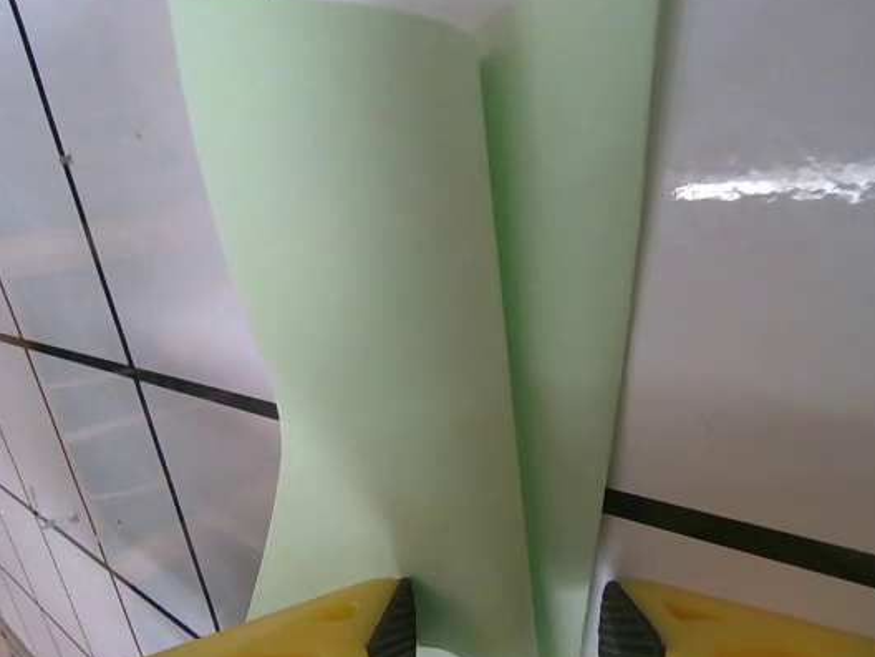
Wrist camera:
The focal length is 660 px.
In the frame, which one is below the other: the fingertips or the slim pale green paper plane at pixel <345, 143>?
The fingertips
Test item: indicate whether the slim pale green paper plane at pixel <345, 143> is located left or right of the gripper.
Left
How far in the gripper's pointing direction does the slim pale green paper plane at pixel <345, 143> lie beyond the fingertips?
0.5 inches
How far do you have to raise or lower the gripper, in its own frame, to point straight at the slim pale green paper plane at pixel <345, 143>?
Up: 2.4 inches
